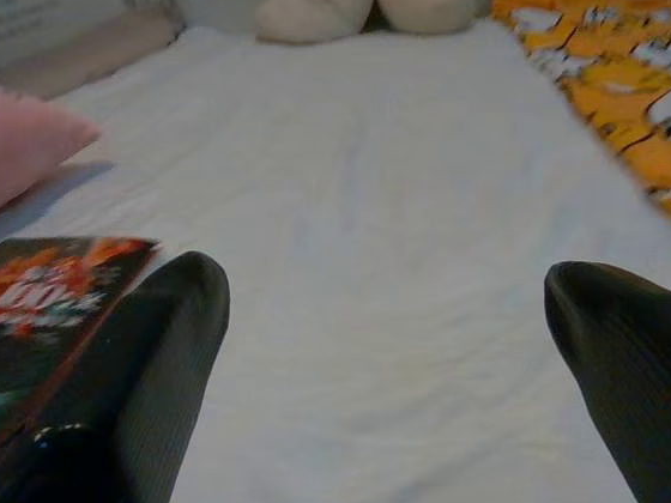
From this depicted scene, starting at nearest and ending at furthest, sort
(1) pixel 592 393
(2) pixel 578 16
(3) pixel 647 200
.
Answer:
(1) pixel 592 393 < (3) pixel 647 200 < (2) pixel 578 16

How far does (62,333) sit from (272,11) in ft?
2.891

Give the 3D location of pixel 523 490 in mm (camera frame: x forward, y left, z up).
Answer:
(223, -85, -109)

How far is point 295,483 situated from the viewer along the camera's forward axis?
234mm

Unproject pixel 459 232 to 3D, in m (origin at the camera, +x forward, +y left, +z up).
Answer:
(0.393, -0.101, 0.015)

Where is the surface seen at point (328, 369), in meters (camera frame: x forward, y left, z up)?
(0.286, 0.004, -0.069)

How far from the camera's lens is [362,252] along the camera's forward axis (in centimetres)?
38.1

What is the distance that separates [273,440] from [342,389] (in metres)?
0.045

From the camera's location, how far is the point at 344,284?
350mm

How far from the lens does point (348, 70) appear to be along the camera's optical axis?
31.73 inches

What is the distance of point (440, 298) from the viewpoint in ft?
1.081

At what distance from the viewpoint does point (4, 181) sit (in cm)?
43.0

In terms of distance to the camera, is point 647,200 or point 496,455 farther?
point 647,200

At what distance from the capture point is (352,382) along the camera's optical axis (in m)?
0.277

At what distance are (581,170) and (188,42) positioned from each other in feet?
3.086

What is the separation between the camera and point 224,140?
0.590 m

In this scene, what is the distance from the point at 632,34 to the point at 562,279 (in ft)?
3.113

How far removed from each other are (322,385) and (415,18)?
2.933ft

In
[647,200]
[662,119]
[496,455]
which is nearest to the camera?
[496,455]

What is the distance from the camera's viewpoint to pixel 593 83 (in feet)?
2.115

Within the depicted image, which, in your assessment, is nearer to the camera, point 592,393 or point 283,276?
point 592,393

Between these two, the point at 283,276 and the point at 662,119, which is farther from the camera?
the point at 662,119

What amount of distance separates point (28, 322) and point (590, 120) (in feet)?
1.899
